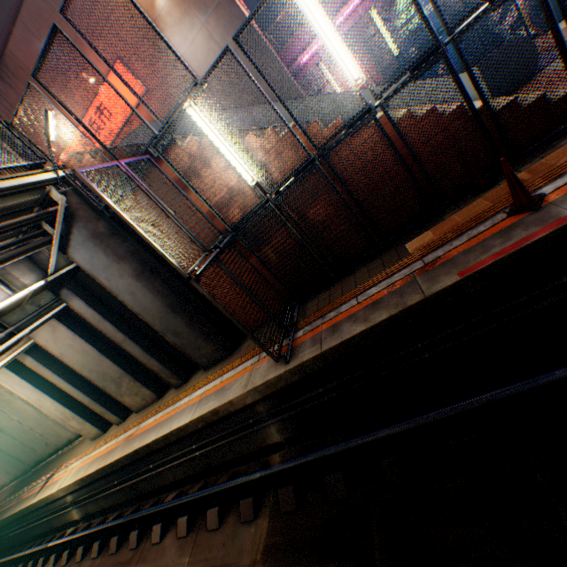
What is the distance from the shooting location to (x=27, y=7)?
1228 centimetres

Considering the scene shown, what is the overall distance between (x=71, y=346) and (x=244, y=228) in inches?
285

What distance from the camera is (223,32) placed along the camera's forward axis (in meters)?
11.7

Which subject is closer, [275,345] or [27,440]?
[275,345]

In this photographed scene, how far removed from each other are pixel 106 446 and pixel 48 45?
11.4m

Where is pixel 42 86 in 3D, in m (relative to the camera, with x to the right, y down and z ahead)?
(-4.83, -3.95, 5.69)

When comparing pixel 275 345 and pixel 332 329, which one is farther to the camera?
pixel 275 345

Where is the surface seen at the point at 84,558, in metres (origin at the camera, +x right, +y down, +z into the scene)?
(-5.61, 7.76, 8.00)

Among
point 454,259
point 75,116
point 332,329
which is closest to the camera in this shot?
point 454,259

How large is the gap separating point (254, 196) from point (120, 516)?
9957mm

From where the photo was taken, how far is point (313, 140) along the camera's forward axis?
5.68m

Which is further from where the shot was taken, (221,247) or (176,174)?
(176,174)

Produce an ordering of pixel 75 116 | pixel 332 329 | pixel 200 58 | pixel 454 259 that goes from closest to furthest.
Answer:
pixel 454 259 → pixel 332 329 → pixel 75 116 → pixel 200 58

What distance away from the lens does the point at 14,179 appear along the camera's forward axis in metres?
5.72

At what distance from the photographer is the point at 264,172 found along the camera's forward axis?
5.86m

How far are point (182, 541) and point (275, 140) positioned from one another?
8.49 metres

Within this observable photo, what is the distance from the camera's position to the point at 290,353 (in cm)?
585

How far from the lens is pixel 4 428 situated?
14367 millimetres

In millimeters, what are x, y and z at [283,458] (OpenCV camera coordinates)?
(-8, 3339, 5410)

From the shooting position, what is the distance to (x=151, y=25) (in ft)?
16.2

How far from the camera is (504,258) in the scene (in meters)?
3.88

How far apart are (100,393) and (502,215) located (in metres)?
13.1

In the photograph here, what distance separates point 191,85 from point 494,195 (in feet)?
19.2
